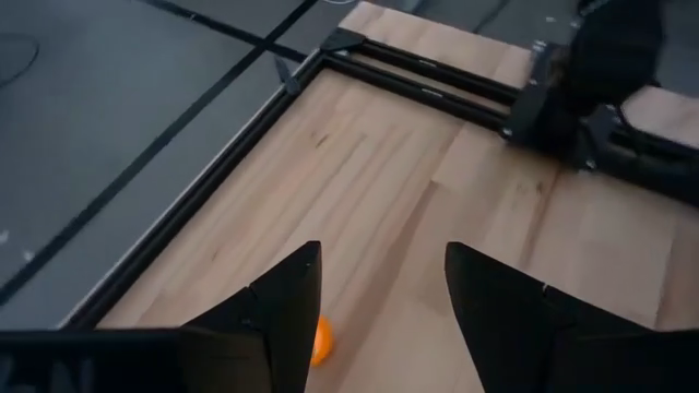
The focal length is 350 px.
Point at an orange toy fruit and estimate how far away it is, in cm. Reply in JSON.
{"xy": [326, 337], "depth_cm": 35.4}
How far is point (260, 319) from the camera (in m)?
0.061
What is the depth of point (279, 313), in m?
0.064
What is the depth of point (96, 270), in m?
1.351
